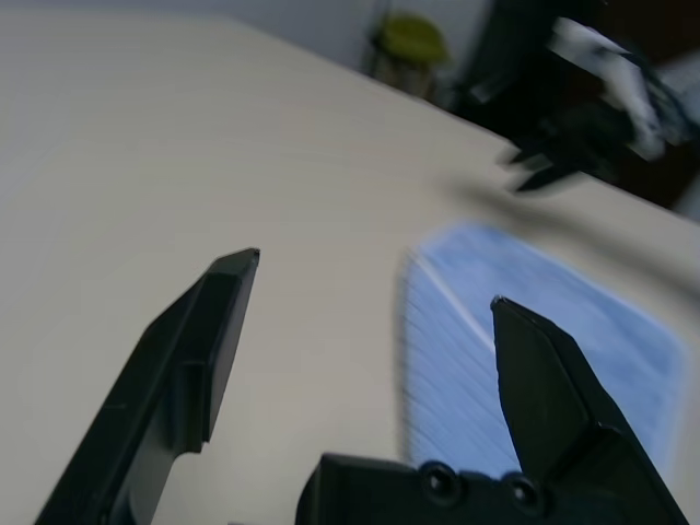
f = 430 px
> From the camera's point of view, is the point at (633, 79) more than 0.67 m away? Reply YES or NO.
NO
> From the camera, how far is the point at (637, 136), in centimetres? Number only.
39.3
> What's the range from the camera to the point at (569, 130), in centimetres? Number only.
41.0
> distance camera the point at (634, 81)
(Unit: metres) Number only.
0.391
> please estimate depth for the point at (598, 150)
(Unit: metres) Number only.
0.406
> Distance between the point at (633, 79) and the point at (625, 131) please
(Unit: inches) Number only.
1.9
